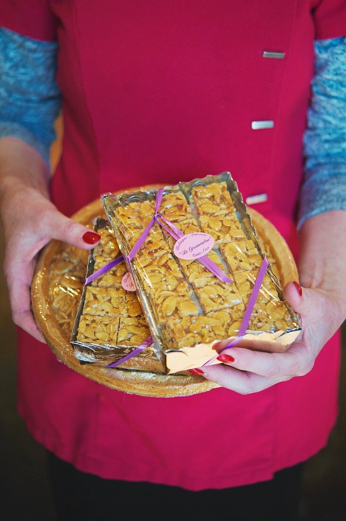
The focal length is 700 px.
Question: Depth reading at the spot at [327, 152]?
Answer: roughly 912 millimeters

Question: Report the point-to-point distance between the packaged cake bundle at [201, 271] and the spot at [324, 206].
Answer: roughly 225 millimeters

Question: What is the depth separation between the wooden tray at [123, 374] and the spot at [324, 206], the farther of the two?
Answer: roughly 152 millimeters

Question: Now find how far the wooden tray at [123, 374] is from the spot at [311, 57].
Answer: roughly 450 millimeters

Question: Estimate how far the spot at [209, 95] lies from the spot at [327, 152] in the physical scene.
Answer: roughly 180 millimeters

Question: Report the depth value at the packaged cake bundle at [201, 271].
Answer: roughly 766 millimeters

Question: Is the separation between the spot at [209, 95] and the camera under 2000 millimeters? Yes or no?
Answer: yes

Question: I'd like the distance from the camera to the spot at [311, 57].
Answer: roughly 861 millimeters

